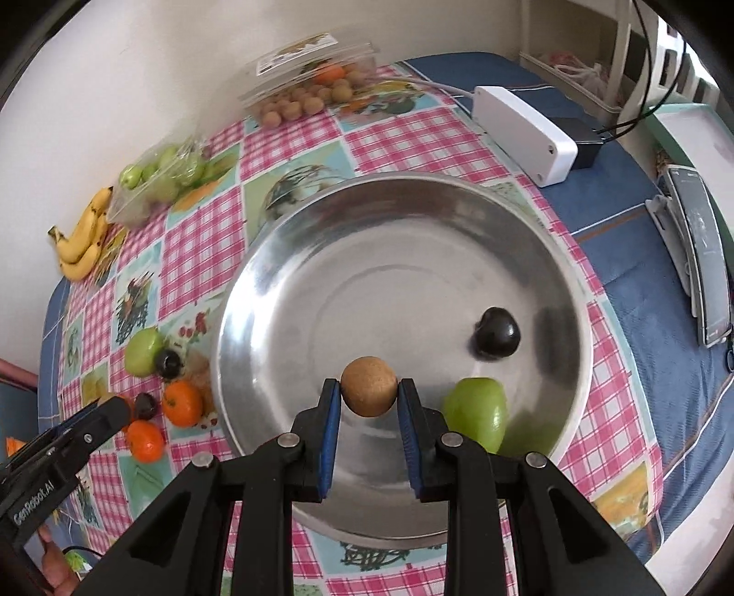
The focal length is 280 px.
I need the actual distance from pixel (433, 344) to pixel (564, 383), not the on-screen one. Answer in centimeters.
roughly 8.6 cm
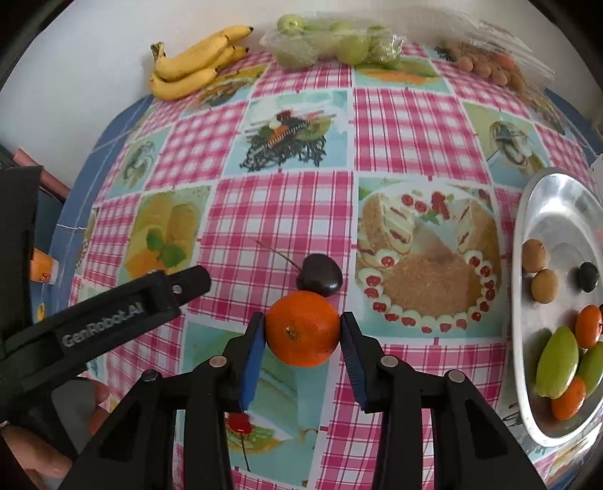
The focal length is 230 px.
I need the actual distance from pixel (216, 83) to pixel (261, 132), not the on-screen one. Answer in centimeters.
roughly 20.8 cm
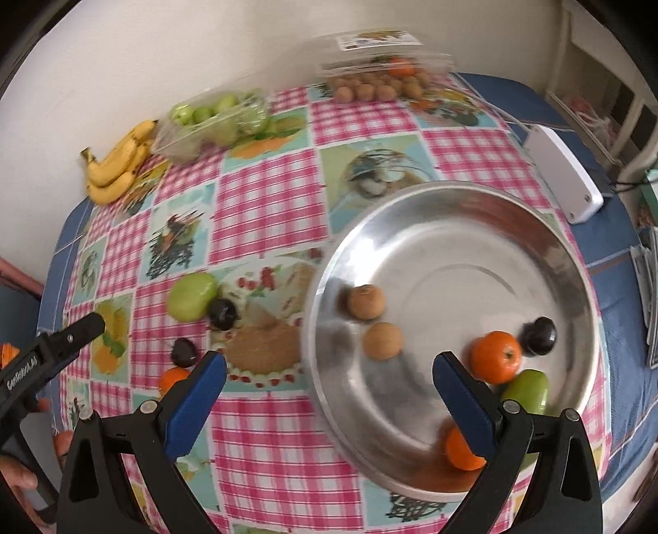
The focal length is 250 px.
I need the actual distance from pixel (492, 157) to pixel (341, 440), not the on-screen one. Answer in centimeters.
roughly 30.9 cm
